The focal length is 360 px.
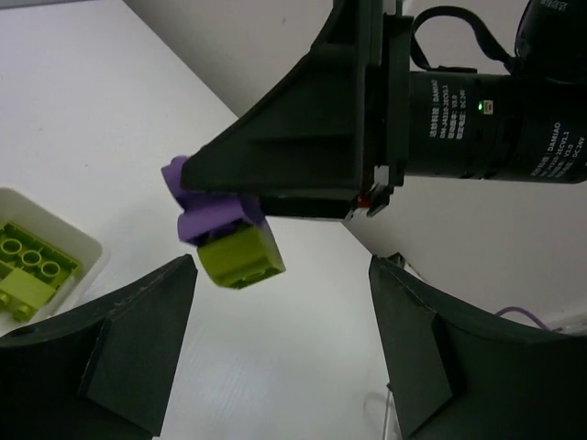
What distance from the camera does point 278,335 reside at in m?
0.443

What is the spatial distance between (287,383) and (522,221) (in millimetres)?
494

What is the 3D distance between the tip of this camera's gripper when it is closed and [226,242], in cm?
3.8

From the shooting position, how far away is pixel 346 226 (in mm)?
737

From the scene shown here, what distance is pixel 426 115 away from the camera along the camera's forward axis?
0.573ft

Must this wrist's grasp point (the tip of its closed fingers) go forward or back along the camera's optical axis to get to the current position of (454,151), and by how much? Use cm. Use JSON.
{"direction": "forward", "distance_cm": 3.2}

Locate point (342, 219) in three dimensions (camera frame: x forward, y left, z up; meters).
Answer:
(0.233, -0.029, 0.001)

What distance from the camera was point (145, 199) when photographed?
0.411 m

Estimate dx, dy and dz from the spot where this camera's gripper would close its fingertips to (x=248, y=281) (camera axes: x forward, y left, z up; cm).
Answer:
(3.8, 1.9, -1.4)

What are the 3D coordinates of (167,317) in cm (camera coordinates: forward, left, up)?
(12.0, 4.3, -3.3)

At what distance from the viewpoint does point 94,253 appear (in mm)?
297

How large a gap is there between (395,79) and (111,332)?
152 millimetres

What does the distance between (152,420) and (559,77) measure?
220 millimetres

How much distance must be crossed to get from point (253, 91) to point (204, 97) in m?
0.095

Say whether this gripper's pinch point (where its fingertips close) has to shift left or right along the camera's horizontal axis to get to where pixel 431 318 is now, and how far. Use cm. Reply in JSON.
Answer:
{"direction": "right", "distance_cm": 3.8}

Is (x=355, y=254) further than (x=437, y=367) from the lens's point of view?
Yes

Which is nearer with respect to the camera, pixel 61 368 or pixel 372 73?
pixel 61 368

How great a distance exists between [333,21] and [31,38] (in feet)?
1.418

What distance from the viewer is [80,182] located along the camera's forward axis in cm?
36.9

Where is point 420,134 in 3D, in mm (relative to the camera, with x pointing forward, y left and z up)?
(177, -61, 43)

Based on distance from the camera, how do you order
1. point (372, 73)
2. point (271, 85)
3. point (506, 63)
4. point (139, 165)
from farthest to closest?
point (271, 85)
point (139, 165)
point (506, 63)
point (372, 73)

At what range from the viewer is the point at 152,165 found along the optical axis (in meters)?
0.443

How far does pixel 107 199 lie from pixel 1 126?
11.5cm

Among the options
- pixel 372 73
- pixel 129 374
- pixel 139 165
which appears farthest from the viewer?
pixel 139 165

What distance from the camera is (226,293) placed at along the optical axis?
0.423 metres

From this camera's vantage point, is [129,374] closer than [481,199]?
Yes

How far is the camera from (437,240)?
696 mm
